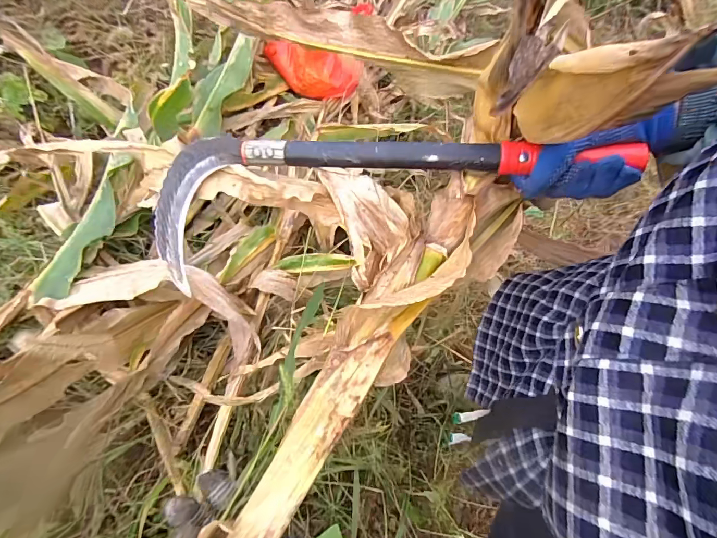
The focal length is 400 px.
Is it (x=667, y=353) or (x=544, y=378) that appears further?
(x=544, y=378)

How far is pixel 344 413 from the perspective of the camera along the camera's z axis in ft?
0.902

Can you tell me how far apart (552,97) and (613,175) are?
10.6 centimetres

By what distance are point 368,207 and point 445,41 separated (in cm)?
161.9

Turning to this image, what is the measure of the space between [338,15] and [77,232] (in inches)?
22.11

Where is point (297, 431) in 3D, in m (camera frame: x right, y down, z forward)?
(-0.042, 0.111, 0.273)

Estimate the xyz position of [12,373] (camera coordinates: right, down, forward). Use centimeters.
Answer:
(-42.2, 12.7, 48.7)

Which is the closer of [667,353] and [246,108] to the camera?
[667,353]

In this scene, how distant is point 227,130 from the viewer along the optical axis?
1.049 m

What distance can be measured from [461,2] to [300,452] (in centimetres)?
228.9

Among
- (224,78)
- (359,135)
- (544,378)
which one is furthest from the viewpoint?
(359,135)

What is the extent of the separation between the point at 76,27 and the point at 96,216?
3.366 ft

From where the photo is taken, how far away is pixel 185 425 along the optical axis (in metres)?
0.674

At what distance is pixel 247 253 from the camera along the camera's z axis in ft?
2.634

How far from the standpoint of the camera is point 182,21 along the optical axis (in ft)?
3.036

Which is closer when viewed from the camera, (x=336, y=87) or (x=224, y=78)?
(x=224, y=78)

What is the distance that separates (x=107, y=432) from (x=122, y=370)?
11.8 centimetres

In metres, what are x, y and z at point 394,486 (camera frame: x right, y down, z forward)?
(0.078, 0.472, 0.868)

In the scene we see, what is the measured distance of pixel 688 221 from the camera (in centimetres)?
18.7

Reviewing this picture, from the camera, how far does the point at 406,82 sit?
0.609 meters

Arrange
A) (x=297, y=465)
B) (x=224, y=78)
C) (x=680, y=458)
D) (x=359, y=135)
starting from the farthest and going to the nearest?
(x=359, y=135) → (x=224, y=78) → (x=297, y=465) → (x=680, y=458)

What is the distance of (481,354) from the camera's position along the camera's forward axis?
48.0 cm

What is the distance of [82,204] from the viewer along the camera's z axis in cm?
78.6
